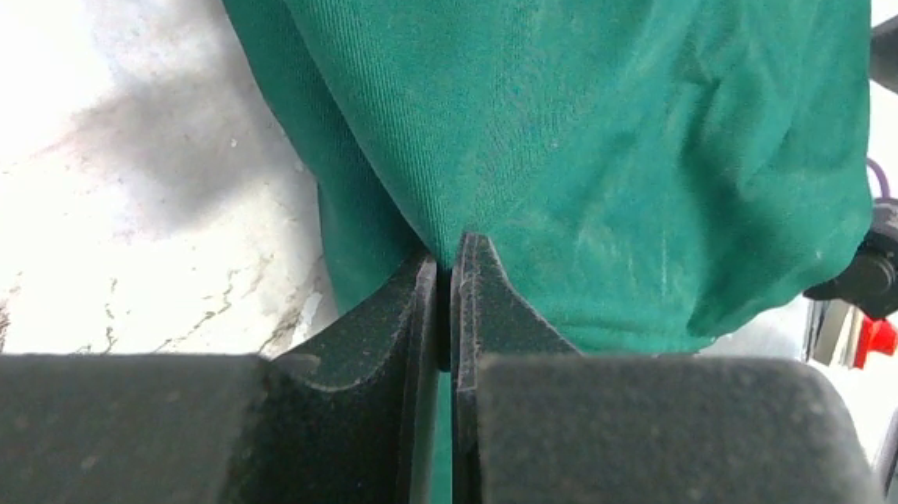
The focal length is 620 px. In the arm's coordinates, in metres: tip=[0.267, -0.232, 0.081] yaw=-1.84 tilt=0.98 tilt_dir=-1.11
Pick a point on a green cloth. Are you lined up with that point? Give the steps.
Green cloth: pixel (570, 71)
Spot straight below the gripper: (366, 217)
Offset right in the picture: about 0.070 m
Offset up in the picture: about 0.035 m
Picture right, in the arm's axes = (cos(yaw), sin(yaw)) = (cos(-1.84), sin(-1.84)) = (-0.266, -0.964)
Picture up, in the arm's axes = (-sin(yaw), cos(yaw)) = (0.964, -0.266)
Move = offset right * picture right + offset up * picture up = 0.070 * (-0.266, -0.964) + 0.035 * (0.964, -0.266) = (0.015, -0.077) m
Target = tip + move = (0.267, -0.232) + (0.015, -0.077) = (0.282, -0.309) m
Distance to move = sqrt(0.015^2 + (-0.077)^2) = 0.078 m
Lined up (within 0.02 m)? 0.078 >= 0.02, so no
